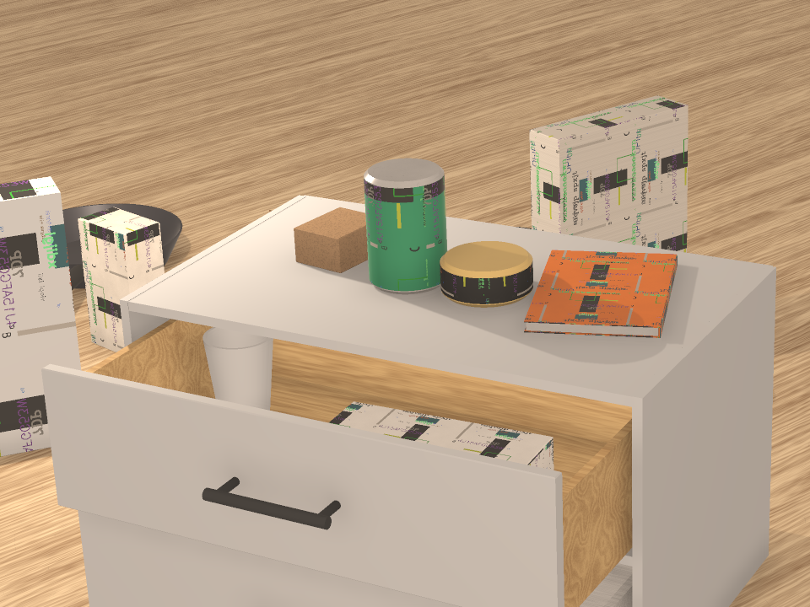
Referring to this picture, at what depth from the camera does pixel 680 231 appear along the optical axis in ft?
8.047

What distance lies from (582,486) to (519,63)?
215.4cm

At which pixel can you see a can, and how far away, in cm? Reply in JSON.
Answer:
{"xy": [405, 224], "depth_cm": 183.6}

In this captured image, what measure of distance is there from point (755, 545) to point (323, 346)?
489mm

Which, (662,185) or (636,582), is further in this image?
(662,185)

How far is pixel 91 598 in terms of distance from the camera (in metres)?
1.889

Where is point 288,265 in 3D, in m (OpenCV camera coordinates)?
(-0.112, -0.036, 1.947)

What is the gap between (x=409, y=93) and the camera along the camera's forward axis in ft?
11.581

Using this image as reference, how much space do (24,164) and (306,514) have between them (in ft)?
5.735

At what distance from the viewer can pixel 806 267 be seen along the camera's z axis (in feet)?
8.857

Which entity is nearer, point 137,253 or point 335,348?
point 335,348

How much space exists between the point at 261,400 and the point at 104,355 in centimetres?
64.2

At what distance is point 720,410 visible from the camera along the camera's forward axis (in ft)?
5.938

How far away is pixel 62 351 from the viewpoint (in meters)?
2.263

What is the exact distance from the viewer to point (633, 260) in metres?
1.892

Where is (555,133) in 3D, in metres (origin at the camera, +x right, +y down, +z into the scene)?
(0.172, -0.194, 2.319)

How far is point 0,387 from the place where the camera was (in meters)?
2.253
